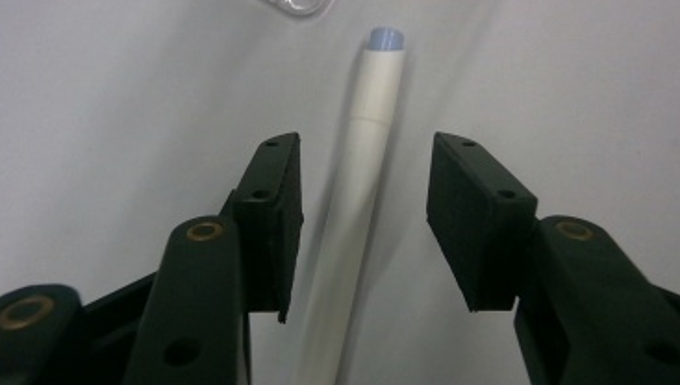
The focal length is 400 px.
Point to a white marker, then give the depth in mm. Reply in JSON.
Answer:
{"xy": [354, 202], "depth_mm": 118}

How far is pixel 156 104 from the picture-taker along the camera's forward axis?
0.423 ft

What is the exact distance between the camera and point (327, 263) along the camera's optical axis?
11.8 cm

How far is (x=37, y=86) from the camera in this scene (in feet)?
0.424

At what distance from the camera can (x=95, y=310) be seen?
6.7 cm

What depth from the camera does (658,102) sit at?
12.8 centimetres

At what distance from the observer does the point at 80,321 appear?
0.060 m

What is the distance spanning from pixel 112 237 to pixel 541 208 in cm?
13.7

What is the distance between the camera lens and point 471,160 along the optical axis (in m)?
0.087

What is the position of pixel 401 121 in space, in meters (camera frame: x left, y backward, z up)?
(-0.020, -0.129, 0.023)

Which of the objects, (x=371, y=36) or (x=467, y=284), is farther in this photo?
(x=371, y=36)

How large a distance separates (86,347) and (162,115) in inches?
3.37

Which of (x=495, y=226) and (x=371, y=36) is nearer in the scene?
(x=495, y=226)

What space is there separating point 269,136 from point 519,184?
0.256ft

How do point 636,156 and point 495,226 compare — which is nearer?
point 495,226

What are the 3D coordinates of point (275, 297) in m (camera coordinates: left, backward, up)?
(0.013, -0.080, -0.021)

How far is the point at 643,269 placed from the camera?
0.416 ft

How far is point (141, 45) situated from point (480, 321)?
14.0cm
